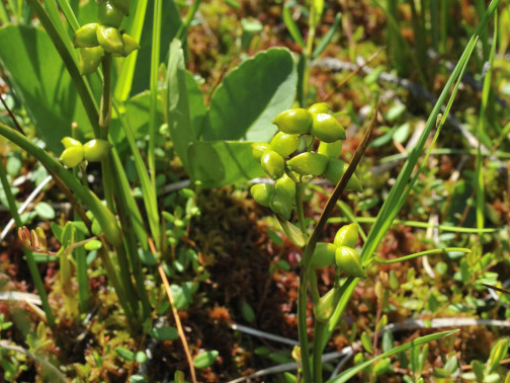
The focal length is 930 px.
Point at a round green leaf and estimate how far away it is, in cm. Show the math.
Location: (252, 97)
Edge pixels: (213, 140), (291, 56)
Size in the image = sqrt((291 - 213)^2 + (140 - 56)^2) = 115 px
True size ≈ 2.9 cm
Depth = focal length * true size / size in the image = 930 * 2.9 / 115 = 23.5 cm
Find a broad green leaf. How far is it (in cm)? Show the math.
Location: (179, 104)
Edge pixels: (173, 40), (190, 175)
Size in the image = sqrt((190 - 173)^2 + (175 - 40)^2) = 136 px
True size ≈ 3.1 cm
Depth = focal length * true size / size in the image = 930 * 3.1 / 136 = 21.2 cm
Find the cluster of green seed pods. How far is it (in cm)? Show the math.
Location: (300, 161)
Edge pixels: (263, 205), (330, 115)
Size in the image = sqrt((330 - 263)^2 + (205 - 115)^2) = 112 px
True size ≈ 1.9 cm
Depth = focal length * true size / size in the image = 930 * 1.9 / 112 = 15.8 cm
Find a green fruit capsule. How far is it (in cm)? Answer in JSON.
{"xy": [309, 163], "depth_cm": 15.5}
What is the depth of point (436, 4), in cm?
27.1
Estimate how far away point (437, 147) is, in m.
0.28
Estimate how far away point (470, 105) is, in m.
0.29
